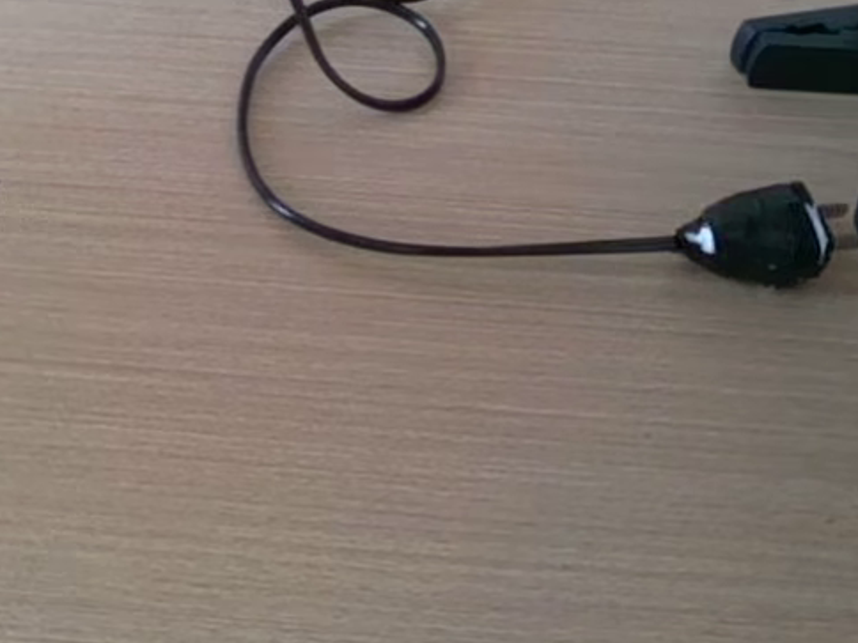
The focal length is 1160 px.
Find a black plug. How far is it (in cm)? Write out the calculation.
Location: (761, 238)
Endpoints: (676, 234), (835, 234)
Apparent size = 835 - 676 = 159 px
True size ≈ 4.9 cm
Depth = focal length · true size / apparent size = 1160 · 4.9 / 159 = 35.7 cm
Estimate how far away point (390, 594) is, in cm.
29.4
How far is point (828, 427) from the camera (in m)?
0.331
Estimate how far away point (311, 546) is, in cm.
30.2
